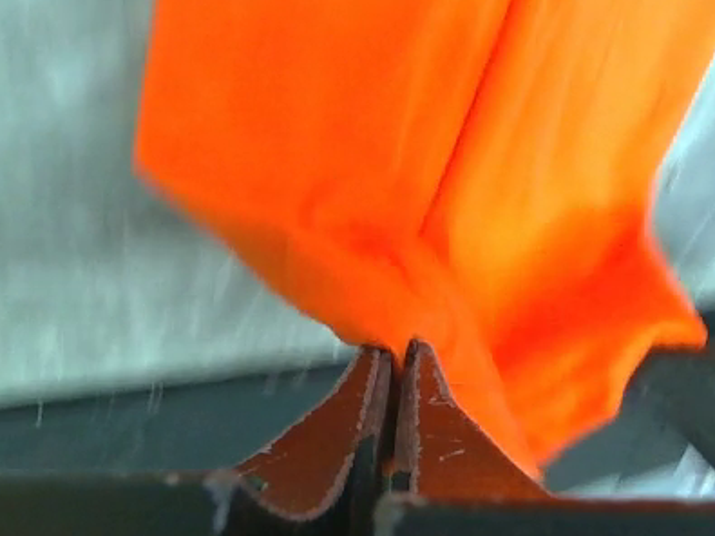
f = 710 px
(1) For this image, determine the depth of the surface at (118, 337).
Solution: 0.222 meters
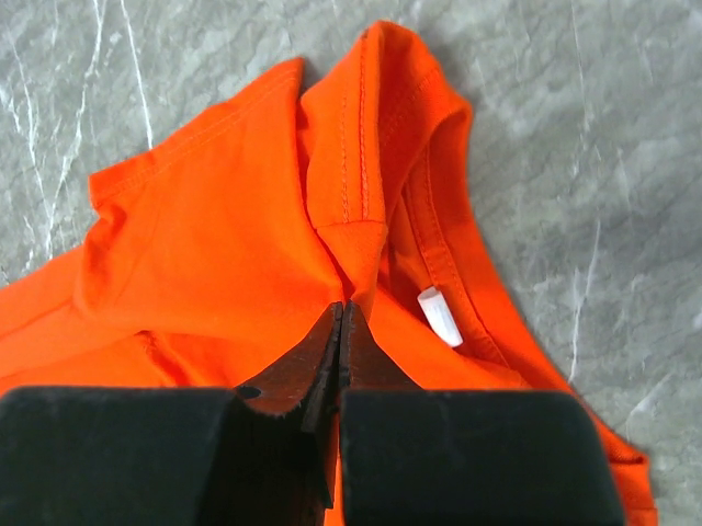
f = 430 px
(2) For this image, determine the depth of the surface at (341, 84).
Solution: 0.173 meters
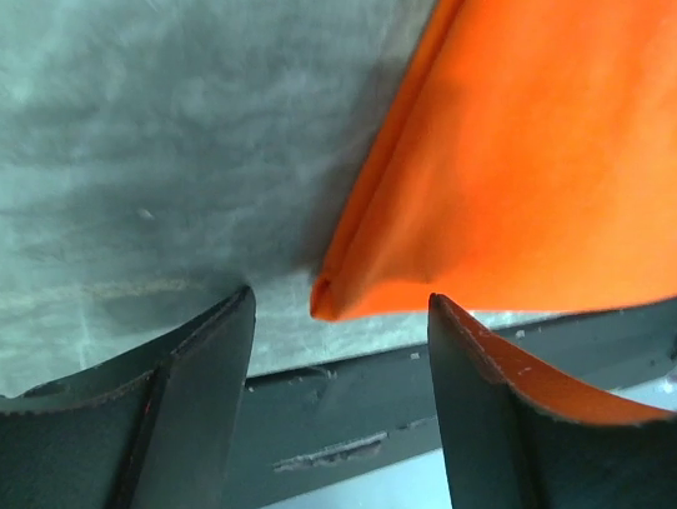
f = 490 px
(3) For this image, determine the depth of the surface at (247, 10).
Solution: 0.093 meters
